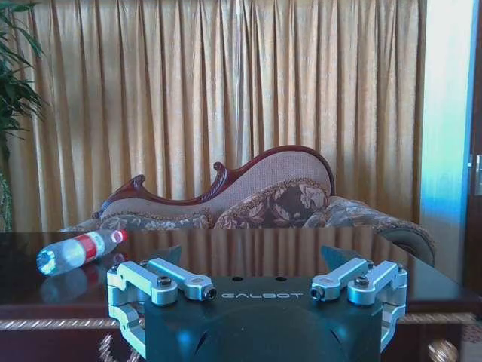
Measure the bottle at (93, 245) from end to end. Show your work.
True span ~ 20.6 cm
Edge pixels: (37, 265), (126, 235)
Span in pixels = sqrt((126 - 37)**2 + (265 - 235)**2) = 94 px
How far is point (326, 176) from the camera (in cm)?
205.6
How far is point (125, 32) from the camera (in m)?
2.49
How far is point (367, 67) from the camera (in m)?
2.58
